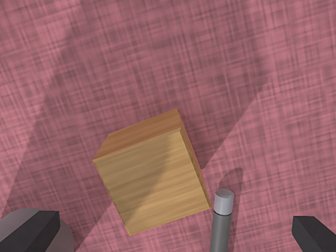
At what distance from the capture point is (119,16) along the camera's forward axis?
149mm

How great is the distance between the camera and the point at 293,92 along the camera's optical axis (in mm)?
161

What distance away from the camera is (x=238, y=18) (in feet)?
0.49

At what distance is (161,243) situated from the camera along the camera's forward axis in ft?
0.61

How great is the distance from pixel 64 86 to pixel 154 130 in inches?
2.32

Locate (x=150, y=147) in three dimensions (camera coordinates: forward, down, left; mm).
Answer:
(125, 9, 8)

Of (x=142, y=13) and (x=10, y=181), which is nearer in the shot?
(x=142, y=13)

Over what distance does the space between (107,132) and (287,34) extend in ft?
0.36

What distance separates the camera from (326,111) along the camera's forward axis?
164 millimetres

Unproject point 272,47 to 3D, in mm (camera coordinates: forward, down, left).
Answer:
(154, -41, -55)

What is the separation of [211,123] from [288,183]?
60mm

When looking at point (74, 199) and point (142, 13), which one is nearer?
point (142, 13)

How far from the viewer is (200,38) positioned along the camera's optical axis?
15.3 cm

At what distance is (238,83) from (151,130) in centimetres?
5.7

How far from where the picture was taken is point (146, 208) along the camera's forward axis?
133 mm

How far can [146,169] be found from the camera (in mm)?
128
